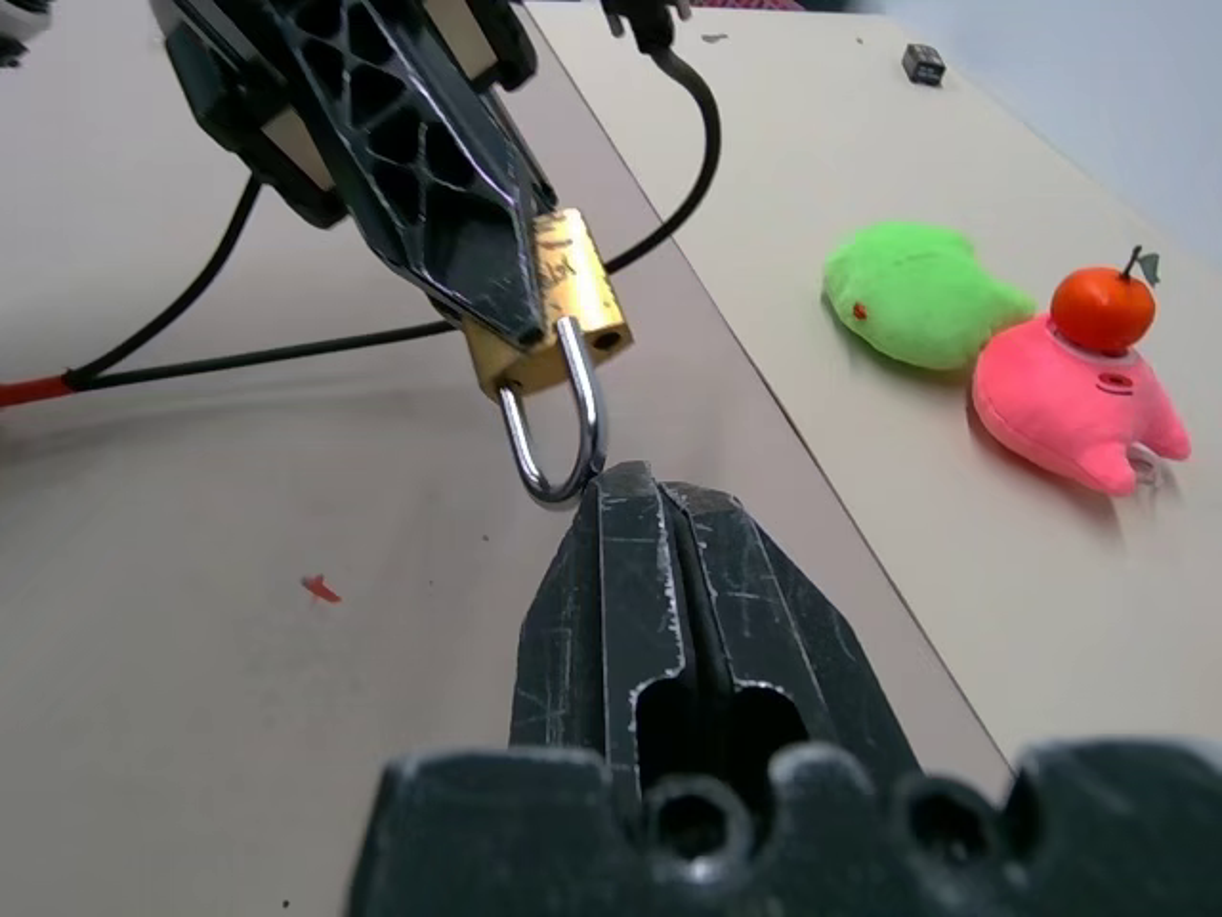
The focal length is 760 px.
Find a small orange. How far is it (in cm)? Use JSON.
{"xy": [1106, 308], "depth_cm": 33.7}
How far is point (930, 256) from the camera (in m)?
0.387
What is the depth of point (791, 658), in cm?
6.4
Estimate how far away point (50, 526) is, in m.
0.254
